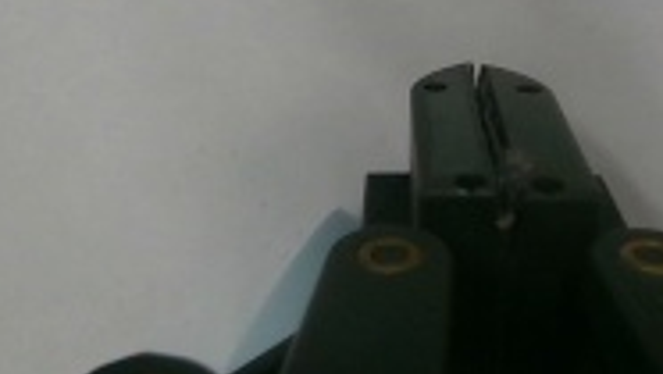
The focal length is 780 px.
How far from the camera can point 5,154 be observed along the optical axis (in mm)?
129

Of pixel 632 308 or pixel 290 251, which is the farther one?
pixel 290 251

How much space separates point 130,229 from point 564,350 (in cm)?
7.2

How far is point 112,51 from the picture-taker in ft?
0.428

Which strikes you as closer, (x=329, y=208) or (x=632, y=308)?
(x=632, y=308)

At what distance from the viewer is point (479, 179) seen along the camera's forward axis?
0.079 meters

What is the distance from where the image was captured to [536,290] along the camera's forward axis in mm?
77

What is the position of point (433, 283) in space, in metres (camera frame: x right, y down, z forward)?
(0.009, 0.008, 0.070)

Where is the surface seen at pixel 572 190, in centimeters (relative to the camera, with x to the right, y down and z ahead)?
(2.4, 0.0, 7.6)

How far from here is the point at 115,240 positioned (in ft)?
0.410

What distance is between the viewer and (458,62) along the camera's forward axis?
127 mm

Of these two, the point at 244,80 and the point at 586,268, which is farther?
the point at 244,80

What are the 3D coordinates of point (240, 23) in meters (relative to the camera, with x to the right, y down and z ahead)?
(-0.015, -0.028, 0.130)

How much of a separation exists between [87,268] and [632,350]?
87mm

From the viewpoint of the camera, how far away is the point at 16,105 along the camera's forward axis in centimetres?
13.0

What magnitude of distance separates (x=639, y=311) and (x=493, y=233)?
0.017 m

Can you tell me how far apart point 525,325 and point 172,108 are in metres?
0.072

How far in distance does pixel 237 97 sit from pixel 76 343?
0.145ft

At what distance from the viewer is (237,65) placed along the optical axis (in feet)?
0.423

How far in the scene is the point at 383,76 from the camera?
12.7cm

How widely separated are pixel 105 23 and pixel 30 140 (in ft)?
0.074
